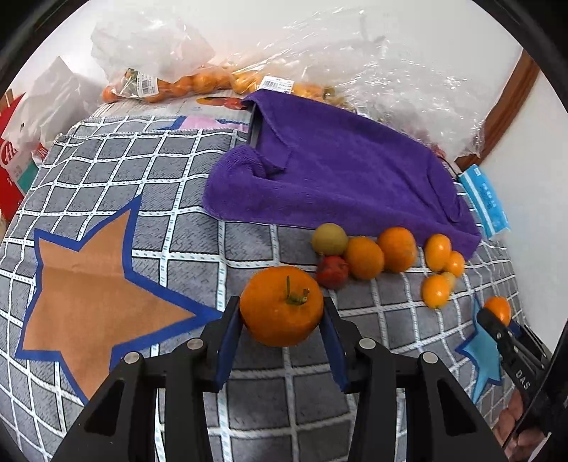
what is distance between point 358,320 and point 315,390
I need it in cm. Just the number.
6
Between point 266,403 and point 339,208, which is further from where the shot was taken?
point 339,208
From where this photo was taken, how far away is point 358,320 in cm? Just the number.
15
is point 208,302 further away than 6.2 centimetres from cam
yes
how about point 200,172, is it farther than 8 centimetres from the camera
yes
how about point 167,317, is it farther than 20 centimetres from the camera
no
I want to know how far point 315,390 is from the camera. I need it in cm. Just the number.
12
